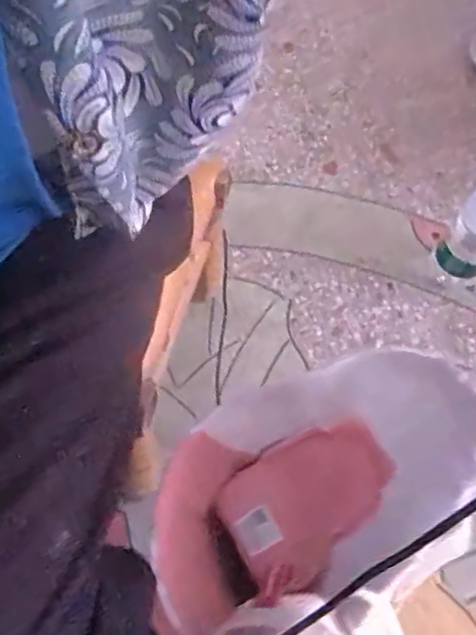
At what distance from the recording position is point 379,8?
39.20 inches

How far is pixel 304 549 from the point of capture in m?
0.40

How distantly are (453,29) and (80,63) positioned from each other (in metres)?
0.98

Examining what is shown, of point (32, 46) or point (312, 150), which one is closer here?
point (32, 46)

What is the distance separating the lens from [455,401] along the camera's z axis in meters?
0.36

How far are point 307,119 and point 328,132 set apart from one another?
3.6cm

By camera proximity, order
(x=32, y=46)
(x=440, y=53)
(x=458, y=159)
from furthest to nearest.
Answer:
(x=440, y=53) > (x=458, y=159) > (x=32, y=46)

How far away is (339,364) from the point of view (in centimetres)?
40.5

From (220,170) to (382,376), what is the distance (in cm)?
26.9

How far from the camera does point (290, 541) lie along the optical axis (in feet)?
1.34

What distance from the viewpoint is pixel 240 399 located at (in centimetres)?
43.5

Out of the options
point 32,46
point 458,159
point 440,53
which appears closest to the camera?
point 32,46

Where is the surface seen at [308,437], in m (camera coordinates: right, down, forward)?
(0.045, 0.079, 0.414)

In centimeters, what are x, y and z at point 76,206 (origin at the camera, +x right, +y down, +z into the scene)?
(-8.1, -5.6, 29.1)

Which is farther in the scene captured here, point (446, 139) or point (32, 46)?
point (446, 139)

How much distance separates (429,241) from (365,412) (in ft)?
1.60

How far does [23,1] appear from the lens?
0.607 ft

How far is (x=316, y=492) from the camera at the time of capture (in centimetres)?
40.7

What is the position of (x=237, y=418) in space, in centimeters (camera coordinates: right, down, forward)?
(-0.2, 7.0, 43.3)

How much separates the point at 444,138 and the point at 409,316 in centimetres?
28.7

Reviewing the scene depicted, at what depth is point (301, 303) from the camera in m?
0.78

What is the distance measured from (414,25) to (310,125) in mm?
289
